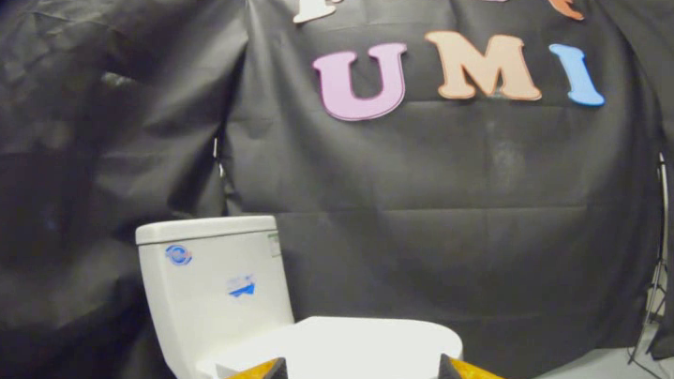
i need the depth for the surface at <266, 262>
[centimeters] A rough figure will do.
Roughly 73 centimeters.
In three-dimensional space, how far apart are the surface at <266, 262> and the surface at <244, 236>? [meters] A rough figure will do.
It's about 0.10 meters.
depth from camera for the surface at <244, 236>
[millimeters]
695 millimeters from the camera.
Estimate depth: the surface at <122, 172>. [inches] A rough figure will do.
Depth: 25 inches.
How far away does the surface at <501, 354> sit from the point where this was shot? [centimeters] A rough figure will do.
Its depth is about 72 centimeters.
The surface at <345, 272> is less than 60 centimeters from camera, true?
Nope.
